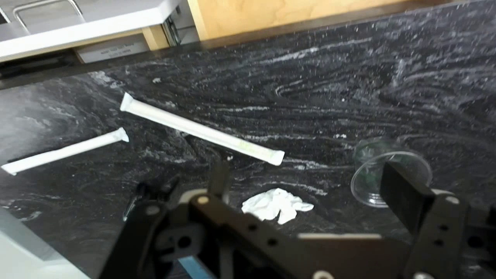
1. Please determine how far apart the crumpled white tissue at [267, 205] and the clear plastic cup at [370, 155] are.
19.2 cm
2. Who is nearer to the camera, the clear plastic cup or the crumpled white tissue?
The clear plastic cup
